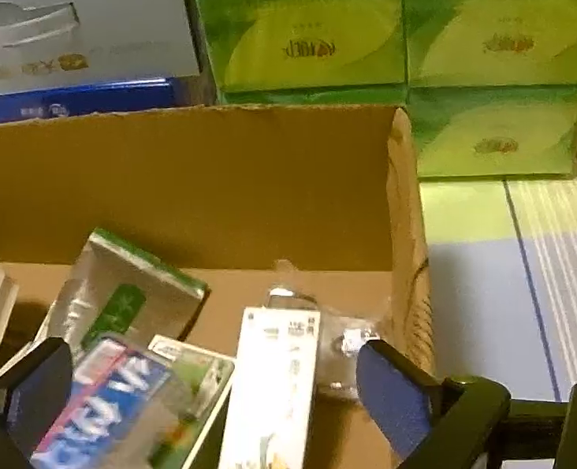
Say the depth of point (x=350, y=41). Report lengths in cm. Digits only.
36.9
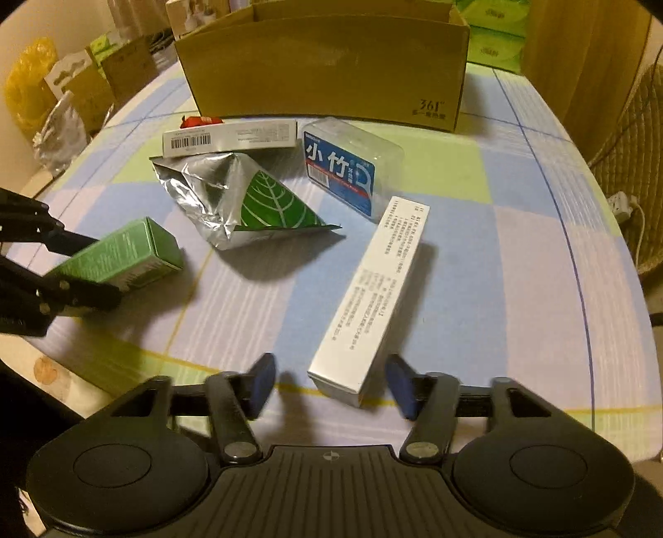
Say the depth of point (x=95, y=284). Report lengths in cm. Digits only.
16.7
